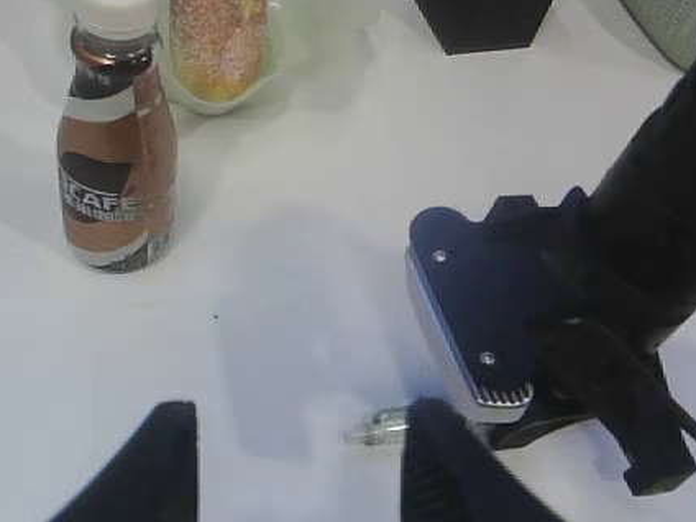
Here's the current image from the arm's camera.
How far back from the coffee bottle at pixel <115, 158> is the bread at pixel <214, 27> along the optical axis (inches)? Number only.
4.7
How far back from the surface at <36, 228> is the surface at <527, 183> along the optical axis (inches)? Number only.
3.9
How far back from the surface at <365, 462> is the surface at <370, 222> along the optical axis (inches)? Number only.
3.6
